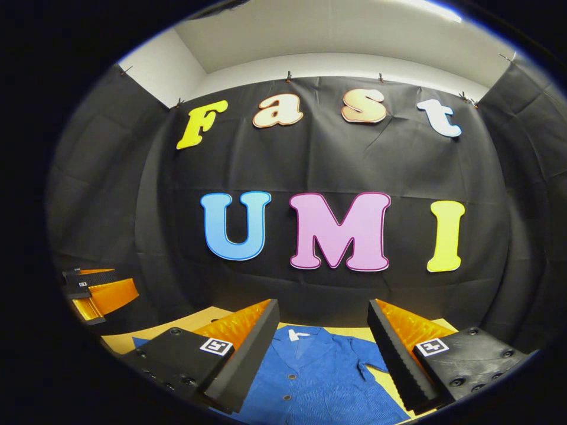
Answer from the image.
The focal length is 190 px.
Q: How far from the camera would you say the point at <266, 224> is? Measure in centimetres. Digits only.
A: 71.6
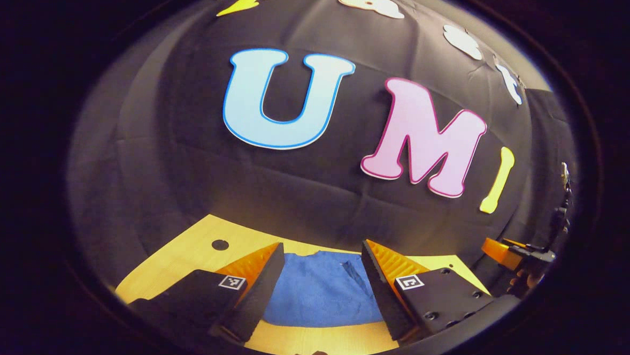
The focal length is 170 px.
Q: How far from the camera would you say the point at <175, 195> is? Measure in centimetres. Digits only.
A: 52.6
